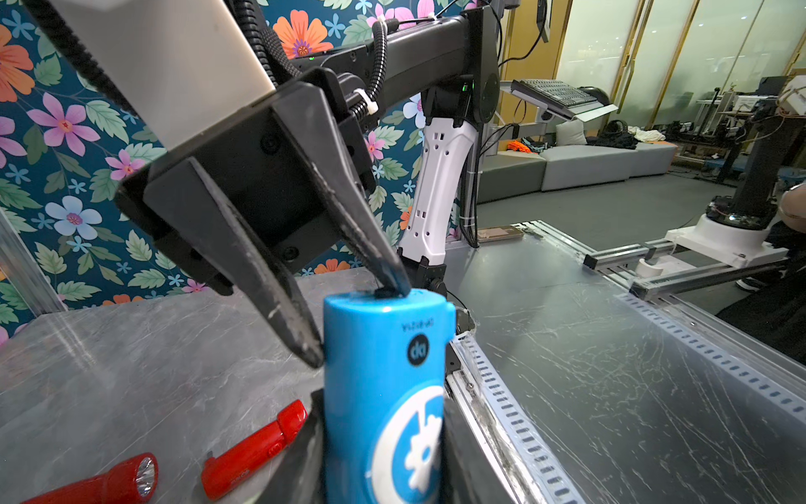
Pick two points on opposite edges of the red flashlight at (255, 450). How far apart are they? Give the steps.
Real size ≈ 3.6 cm
Edges: (246, 438), (264, 463)
Size in pixels = √((264 - 246)² + (463 - 438)²) = 31 px
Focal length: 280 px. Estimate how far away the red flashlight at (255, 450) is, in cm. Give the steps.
Depth = focal length · real size / size in pixels = 280 · 3.6 / 31 = 32.5 cm
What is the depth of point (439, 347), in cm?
7.2
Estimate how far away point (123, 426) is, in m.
0.400
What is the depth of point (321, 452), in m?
0.069
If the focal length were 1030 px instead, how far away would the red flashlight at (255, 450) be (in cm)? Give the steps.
Depth = focal length · real size / size in pixels = 1030 · 3.6 / 31 = 119.6 cm
